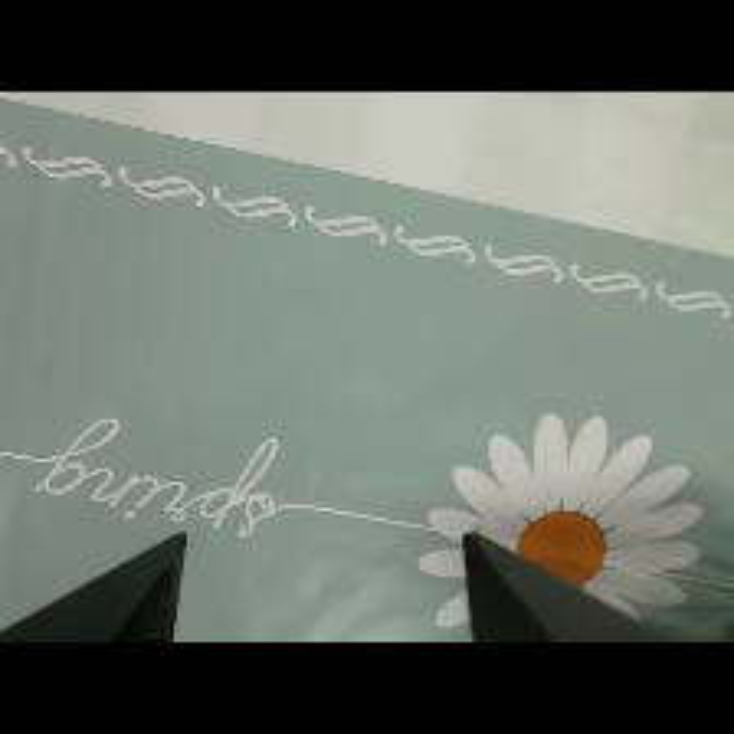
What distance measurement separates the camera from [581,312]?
0.301 meters

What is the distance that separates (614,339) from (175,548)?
20.6cm

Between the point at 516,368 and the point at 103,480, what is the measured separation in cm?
17.7

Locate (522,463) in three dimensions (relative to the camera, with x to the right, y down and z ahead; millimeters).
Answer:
(86, 23, 316)

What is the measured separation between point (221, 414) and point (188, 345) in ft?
0.102

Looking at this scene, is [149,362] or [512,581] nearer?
[512,581]

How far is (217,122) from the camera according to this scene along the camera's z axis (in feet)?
0.914

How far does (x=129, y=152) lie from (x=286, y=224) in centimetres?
6.4

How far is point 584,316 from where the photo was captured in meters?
0.302

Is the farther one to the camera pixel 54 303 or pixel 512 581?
pixel 54 303

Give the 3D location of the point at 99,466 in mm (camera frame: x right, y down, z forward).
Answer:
(-91, 24, 313)

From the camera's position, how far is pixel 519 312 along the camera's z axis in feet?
0.986

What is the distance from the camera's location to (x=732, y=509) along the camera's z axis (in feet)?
1.068

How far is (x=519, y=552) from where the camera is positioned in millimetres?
326

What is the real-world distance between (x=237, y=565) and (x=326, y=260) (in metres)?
0.136

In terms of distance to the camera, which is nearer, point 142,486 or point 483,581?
point 483,581

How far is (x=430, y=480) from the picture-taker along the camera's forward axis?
1.040ft

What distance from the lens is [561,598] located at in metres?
0.150

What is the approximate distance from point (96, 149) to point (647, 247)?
215 mm

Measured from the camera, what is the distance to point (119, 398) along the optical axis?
0.305 metres

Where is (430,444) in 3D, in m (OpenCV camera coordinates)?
(0.047, 0.014, 0.313)
